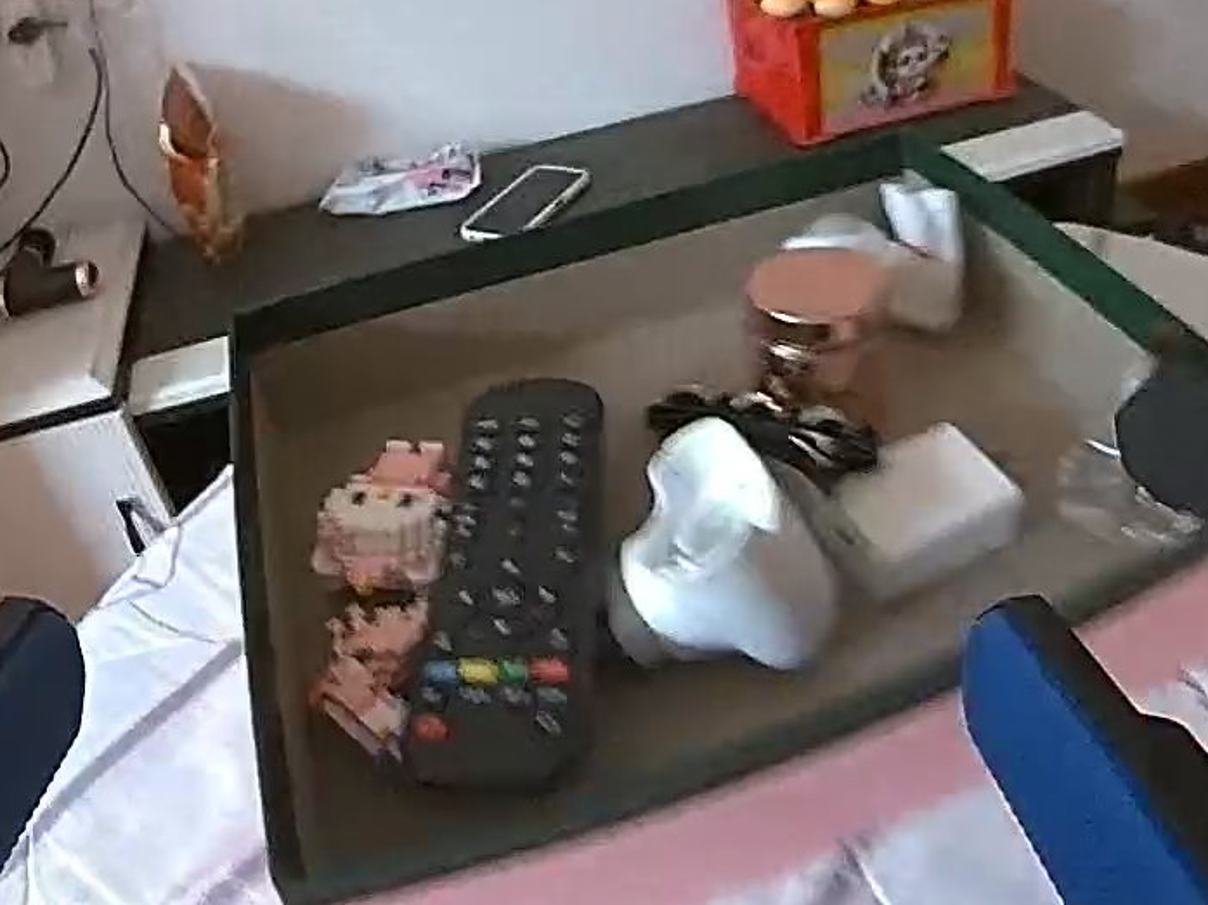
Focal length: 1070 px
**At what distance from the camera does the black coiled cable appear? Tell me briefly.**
Roughly 0.299 m from the viewpoint.

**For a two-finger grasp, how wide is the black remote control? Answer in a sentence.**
I'd estimate 0.043 m.

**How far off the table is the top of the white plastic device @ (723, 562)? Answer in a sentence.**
Its top is 0.059 m up.

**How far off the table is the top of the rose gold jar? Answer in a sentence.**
It reaches 0.057 m.

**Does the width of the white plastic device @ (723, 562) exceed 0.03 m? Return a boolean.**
true

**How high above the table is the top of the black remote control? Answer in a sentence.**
Its top is 0.038 m up.

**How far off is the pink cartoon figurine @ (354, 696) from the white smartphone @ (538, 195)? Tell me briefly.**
roughly 0.988 m

